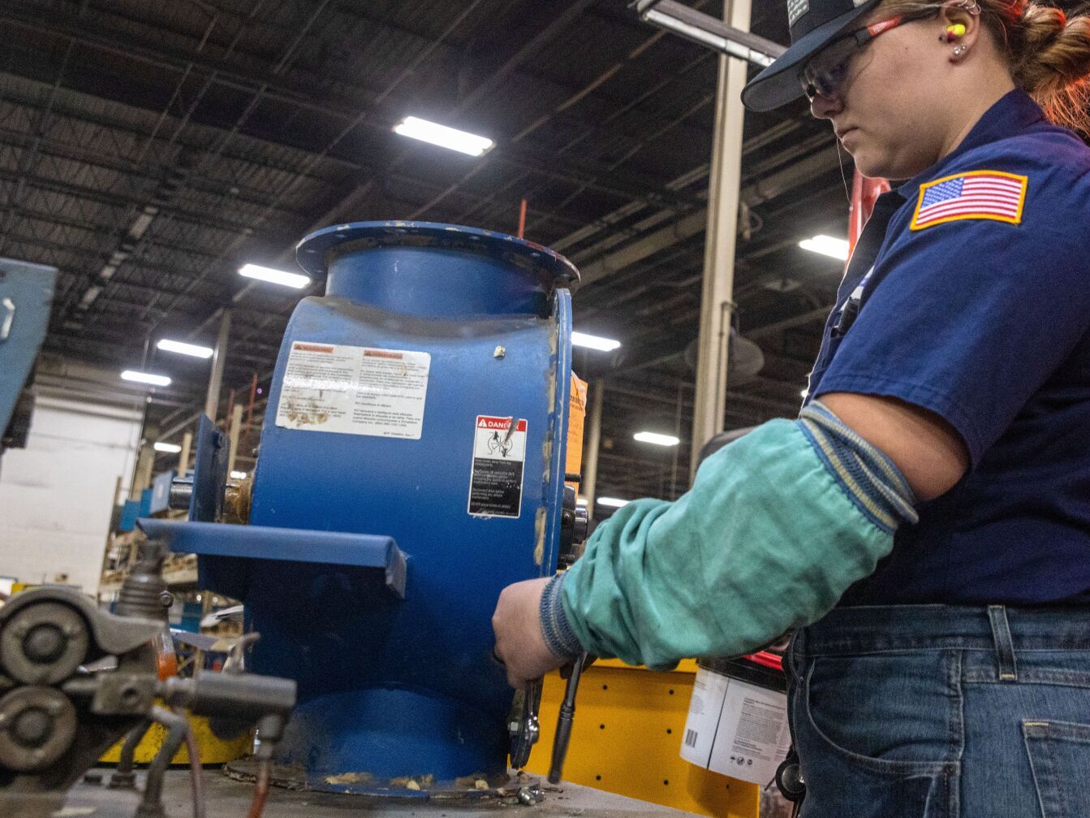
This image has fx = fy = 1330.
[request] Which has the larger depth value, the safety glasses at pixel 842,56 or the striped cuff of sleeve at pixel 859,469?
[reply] The safety glasses.
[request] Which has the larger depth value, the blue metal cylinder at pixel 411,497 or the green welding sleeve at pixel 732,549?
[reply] The blue metal cylinder.
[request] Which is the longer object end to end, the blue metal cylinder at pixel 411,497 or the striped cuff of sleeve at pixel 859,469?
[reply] The blue metal cylinder.
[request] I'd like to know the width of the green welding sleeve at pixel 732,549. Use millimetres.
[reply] 152 mm.
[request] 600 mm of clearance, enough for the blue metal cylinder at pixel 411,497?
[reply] Yep.
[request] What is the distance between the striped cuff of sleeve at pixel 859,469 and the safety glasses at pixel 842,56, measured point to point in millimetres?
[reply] 451 mm.
